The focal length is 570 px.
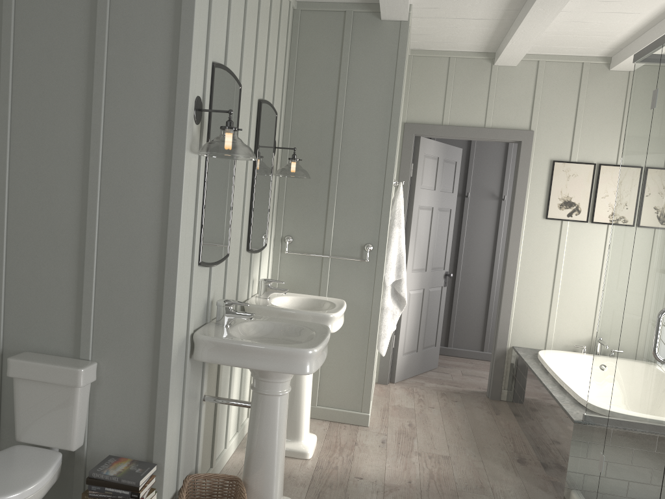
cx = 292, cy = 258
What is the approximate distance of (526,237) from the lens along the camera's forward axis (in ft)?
15.1

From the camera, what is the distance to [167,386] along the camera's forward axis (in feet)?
7.37

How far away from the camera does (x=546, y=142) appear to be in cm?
452

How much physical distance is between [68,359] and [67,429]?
27 centimetres

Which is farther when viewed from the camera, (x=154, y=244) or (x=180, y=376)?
(x=180, y=376)

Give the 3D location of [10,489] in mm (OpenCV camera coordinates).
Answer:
(-957, 783, 1945)

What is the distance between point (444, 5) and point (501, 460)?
2.86 metres

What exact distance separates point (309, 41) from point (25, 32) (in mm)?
2003

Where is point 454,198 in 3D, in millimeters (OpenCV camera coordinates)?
(1509, -559, 5345)

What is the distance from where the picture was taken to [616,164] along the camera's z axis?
14.6 feet

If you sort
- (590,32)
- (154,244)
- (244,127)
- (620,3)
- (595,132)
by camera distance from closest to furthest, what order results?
(154,244) < (244,127) < (620,3) < (590,32) < (595,132)

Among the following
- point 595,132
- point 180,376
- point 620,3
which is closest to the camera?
point 180,376

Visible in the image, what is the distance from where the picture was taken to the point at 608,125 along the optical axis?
174 inches

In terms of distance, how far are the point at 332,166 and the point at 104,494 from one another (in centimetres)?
244

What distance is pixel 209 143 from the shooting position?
7.17 ft

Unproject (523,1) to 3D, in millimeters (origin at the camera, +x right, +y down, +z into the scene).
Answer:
(1384, -1534, 3430)

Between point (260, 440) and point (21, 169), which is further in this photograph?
point (260, 440)

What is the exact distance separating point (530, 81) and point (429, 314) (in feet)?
7.02

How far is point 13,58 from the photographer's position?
2262 millimetres

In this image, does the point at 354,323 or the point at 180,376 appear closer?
the point at 180,376

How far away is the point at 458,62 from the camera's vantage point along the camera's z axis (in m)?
4.59

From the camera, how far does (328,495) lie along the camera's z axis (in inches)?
116

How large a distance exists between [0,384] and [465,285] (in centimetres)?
471
